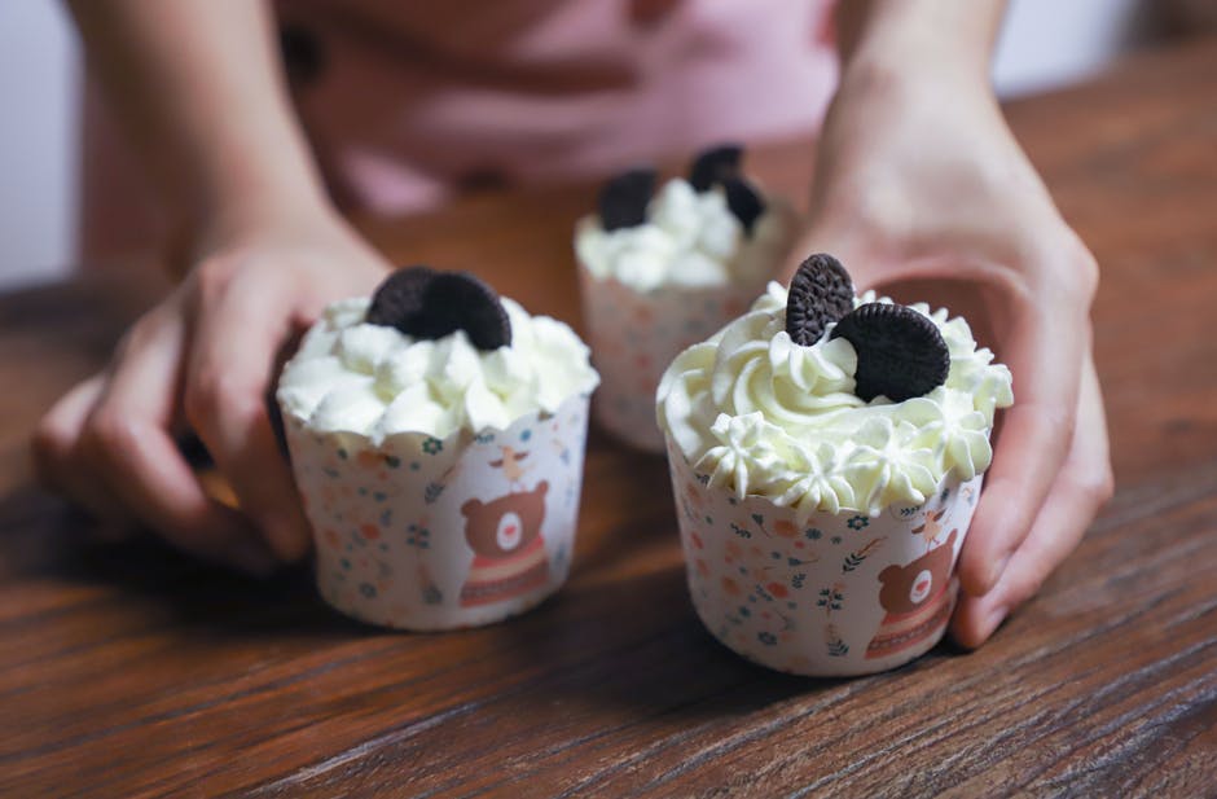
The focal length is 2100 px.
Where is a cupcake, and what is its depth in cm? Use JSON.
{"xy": [827, 473], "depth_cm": 39.5}
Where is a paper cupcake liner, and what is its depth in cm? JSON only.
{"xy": [821, 576], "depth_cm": 41.0}
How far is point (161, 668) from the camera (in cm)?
44.0
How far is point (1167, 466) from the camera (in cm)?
48.3
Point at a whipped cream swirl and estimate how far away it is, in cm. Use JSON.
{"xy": [822, 420], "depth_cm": 40.6}
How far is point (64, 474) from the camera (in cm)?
48.8
